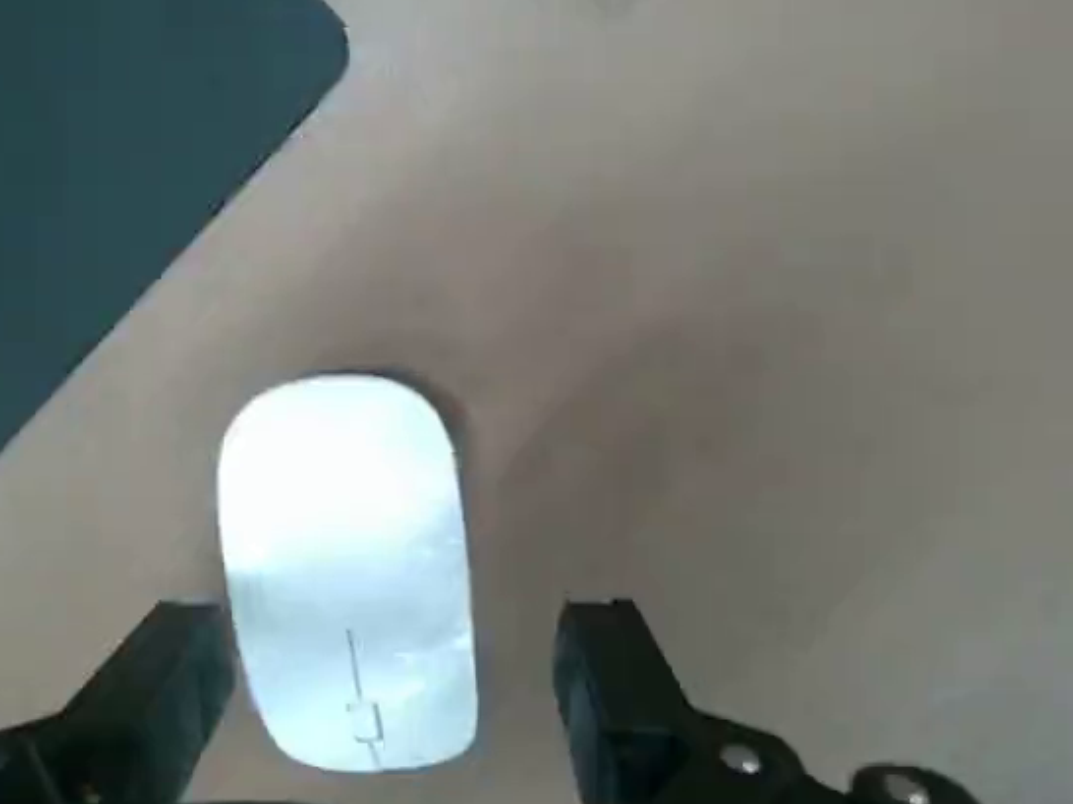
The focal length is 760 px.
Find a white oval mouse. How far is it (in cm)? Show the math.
Location: (340, 521)
Edge pixels: (229, 585), (466, 562)
Size in the image = √((466 − 229)² + (585 − 562)²) = 238 px
Actual size ≈ 5.7 cm
Depth = focal length × actual size / size in the image = 760 × 5.7 / 238 = 18.2 cm
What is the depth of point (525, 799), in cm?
22.2
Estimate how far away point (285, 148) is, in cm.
17.7
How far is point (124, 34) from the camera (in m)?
0.171
